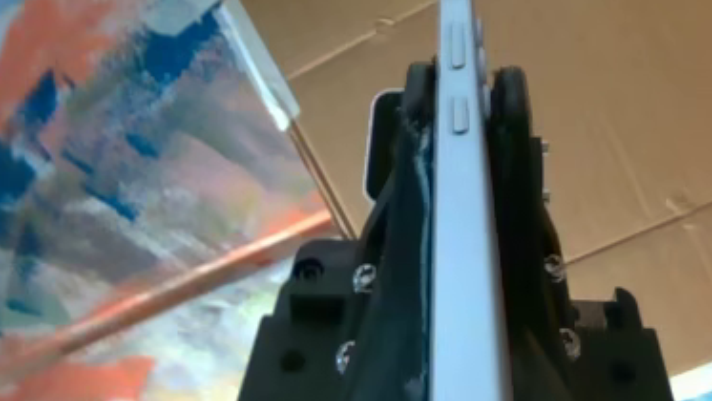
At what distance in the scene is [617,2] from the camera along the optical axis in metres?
0.70

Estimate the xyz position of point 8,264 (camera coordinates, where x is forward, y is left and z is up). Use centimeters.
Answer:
(111.0, 55.8, -10.0)

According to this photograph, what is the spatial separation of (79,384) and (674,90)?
1.04 metres

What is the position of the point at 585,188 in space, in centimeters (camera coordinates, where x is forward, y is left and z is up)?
(78.1, -30.0, 1.5)

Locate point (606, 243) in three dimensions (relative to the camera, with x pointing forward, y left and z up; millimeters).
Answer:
(792, -332, -58)

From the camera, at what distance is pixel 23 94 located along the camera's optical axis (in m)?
1.01

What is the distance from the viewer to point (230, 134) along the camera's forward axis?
92.2 cm

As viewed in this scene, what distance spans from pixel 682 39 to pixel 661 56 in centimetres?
3.2

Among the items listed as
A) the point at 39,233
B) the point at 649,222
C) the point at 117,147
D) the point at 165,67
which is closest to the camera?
the point at 649,222

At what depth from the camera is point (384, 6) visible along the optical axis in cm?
79.9

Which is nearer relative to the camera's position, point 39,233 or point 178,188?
point 178,188

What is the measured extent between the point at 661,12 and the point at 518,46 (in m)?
0.18

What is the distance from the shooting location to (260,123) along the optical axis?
90.2cm

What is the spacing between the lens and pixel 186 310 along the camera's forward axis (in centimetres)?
102.9

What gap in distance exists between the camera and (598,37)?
28.47 inches

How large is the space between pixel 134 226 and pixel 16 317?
29.5 cm

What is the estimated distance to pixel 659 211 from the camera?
2.487 feet

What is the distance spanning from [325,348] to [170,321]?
0.94 metres

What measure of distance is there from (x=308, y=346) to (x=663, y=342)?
78.9cm

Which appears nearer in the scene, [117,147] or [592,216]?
[592,216]

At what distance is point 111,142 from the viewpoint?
3.240 ft

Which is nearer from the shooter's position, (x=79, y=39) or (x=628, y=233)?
(x=628, y=233)

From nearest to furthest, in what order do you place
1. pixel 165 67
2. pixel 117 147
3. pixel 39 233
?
pixel 165 67 < pixel 117 147 < pixel 39 233
